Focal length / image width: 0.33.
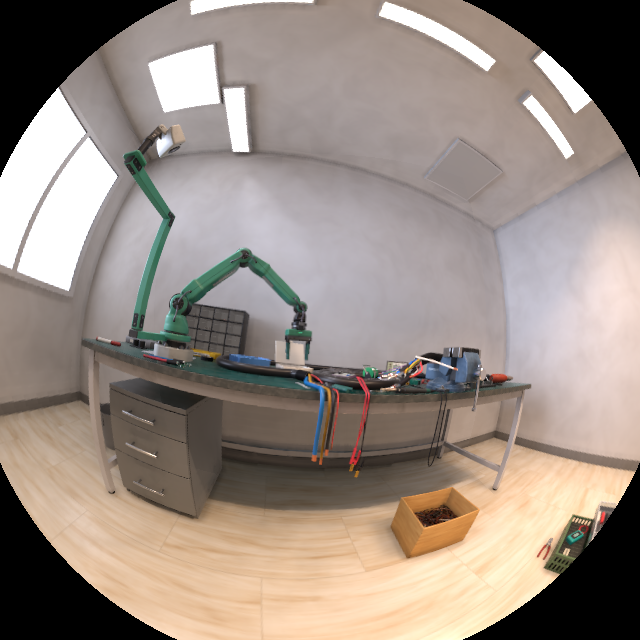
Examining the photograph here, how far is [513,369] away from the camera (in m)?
1.646

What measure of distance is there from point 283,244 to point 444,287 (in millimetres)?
1467

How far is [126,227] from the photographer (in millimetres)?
1262

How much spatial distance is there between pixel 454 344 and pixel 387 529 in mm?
1579

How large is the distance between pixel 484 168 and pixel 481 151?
0.198m

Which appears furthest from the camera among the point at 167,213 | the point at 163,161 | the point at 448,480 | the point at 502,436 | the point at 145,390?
the point at 502,436

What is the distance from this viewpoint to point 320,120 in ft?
3.944

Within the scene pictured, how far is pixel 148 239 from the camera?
1.301 m

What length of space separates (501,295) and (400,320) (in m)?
1.641

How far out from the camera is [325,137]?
1389 mm

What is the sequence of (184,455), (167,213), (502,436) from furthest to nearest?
(502,436) > (184,455) > (167,213)

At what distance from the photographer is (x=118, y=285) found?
3.950 ft

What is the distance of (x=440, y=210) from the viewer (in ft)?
6.116

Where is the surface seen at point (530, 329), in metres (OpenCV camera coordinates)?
(2.302, 0.104, 1.486)

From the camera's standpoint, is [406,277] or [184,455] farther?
[406,277]

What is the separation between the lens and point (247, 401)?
600 mm

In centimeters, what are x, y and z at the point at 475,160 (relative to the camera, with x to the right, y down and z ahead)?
(142.8, -146.5, 116.0)

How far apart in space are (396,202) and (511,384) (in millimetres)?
1825

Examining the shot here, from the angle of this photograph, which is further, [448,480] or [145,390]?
[448,480]

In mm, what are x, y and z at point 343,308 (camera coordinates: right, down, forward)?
(169, -83, 1507)

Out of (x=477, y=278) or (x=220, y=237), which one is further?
(x=477, y=278)

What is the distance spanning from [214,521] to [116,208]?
2686 millimetres

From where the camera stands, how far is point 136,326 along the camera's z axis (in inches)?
18.82
